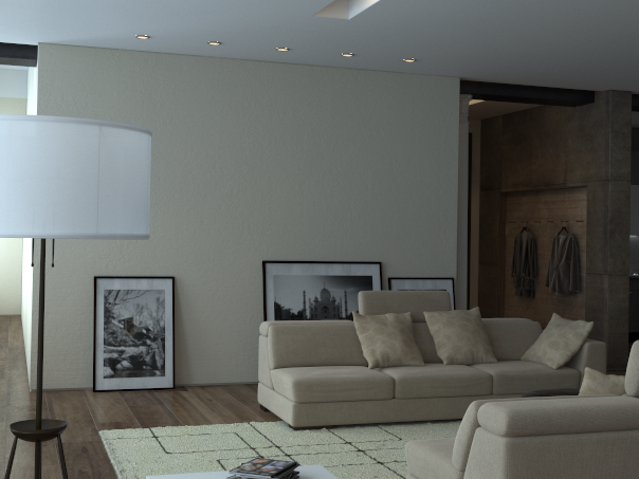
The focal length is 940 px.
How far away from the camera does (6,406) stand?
292 inches

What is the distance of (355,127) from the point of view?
29.5ft

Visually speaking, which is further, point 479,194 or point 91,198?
point 479,194

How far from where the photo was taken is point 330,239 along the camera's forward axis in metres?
8.94

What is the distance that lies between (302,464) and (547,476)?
6.93ft

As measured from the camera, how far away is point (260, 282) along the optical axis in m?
8.73

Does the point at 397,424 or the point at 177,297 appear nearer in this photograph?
the point at 397,424

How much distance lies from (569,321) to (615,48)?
2.32 metres

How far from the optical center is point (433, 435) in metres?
6.49

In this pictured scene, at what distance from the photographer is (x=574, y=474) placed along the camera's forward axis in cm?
382

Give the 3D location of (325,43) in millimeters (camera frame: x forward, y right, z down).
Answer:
(7868, 49, -1649)

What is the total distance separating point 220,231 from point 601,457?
17.3 feet

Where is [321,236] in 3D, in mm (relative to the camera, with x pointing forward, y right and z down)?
(8906, 16, -31)

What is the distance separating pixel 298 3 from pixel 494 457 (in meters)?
3.80

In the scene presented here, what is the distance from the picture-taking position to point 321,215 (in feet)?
29.2

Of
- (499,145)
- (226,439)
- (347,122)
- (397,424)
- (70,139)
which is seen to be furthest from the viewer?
(499,145)

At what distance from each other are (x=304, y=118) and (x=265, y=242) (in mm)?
1228

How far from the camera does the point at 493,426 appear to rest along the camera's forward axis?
3.82 metres

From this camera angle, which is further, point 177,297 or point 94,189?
point 177,297

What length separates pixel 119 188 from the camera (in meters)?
2.98

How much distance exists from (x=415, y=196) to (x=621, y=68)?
2.28 metres

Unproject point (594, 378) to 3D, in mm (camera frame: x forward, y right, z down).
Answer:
(4300, 1263, 637)

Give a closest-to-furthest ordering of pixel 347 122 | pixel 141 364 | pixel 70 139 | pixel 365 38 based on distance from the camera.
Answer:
pixel 70 139 → pixel 365 38 → pixel 141 364 → pixel 347 122
